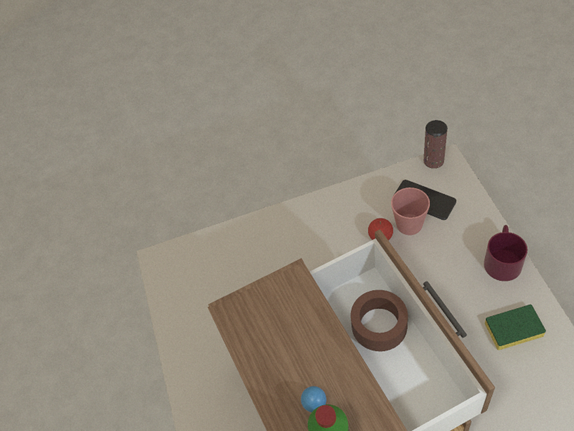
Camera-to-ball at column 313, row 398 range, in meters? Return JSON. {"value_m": 1.10}
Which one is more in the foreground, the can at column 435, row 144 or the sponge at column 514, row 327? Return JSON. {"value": "sponge"}
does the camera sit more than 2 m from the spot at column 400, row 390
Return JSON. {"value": false}
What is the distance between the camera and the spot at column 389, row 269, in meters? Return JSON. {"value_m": 1.32}
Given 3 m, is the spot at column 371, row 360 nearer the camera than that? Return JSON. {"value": true}
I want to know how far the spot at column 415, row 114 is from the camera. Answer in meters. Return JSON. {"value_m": 2.90}
